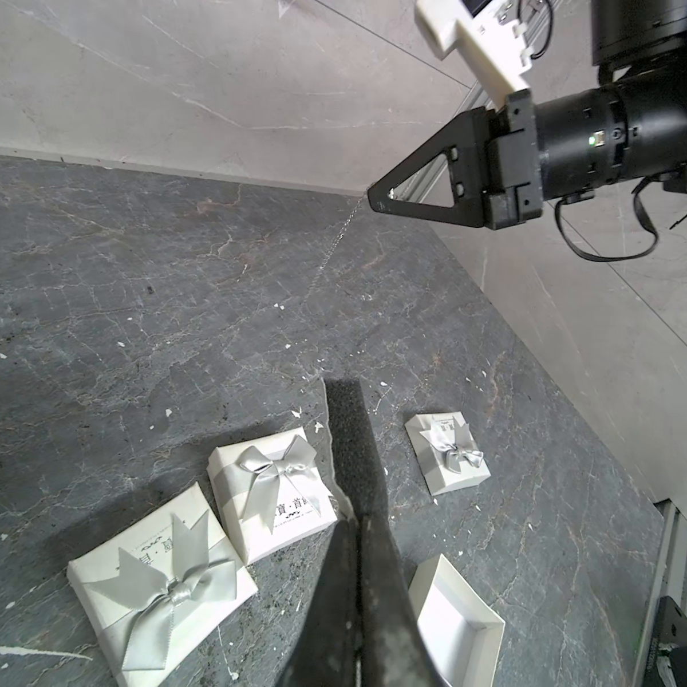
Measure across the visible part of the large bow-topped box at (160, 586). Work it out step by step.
True size ≈ 7.1 cm
Edges: (125, 530), (197, 645)
Apparent size = √((197 - 125)² + (645 - 530)²) = 136 px
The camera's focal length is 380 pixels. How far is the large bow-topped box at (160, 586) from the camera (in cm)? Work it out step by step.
Distance from the camera = focal length × true size / apparent size = 380 × 7.1 / 136 = 19.8 cm
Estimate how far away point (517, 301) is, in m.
0.788
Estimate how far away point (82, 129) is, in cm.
42.2
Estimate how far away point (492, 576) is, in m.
0.378
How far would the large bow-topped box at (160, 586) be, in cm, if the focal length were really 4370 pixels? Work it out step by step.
Distance from the camera = focal length × true size / apparent size = 4370 × 7.1 / 136 = 228.1 cm
